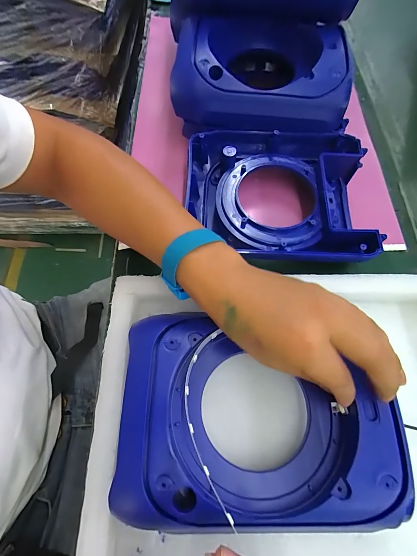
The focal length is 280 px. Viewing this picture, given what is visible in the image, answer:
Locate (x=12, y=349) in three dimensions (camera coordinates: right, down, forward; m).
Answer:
(-0.220, 0.081, 0.314)

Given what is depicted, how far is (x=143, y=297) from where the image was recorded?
0.30m

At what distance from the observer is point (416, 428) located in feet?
0.84

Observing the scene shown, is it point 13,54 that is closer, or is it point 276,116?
point 276,116

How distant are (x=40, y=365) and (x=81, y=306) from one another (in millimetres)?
120

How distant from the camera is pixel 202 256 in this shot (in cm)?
23.5

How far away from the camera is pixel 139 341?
0.26m

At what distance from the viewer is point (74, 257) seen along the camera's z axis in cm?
121.1

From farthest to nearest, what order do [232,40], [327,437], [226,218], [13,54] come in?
[13,54]
[232,40]
[226,218]
[327,437]

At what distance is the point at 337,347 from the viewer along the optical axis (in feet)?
0.62

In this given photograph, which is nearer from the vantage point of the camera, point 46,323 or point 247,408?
point 247,408

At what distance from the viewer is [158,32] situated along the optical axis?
59.0 cm

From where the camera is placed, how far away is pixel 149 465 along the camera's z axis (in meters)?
0.20

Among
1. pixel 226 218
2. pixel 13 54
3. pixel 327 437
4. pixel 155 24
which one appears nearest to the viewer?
pixel 327 437

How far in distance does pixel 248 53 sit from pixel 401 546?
0.59 m

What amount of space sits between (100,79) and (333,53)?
23.88 inches

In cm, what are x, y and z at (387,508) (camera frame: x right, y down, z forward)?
(12.8, 16.5, 20.1)

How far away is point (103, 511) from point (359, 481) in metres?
0.20

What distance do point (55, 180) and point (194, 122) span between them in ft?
0.65

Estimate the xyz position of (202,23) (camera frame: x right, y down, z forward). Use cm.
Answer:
(-0.8, -34.0, 37.4)

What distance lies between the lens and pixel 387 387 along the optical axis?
19.6 cm

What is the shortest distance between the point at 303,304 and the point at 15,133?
0.866 feet
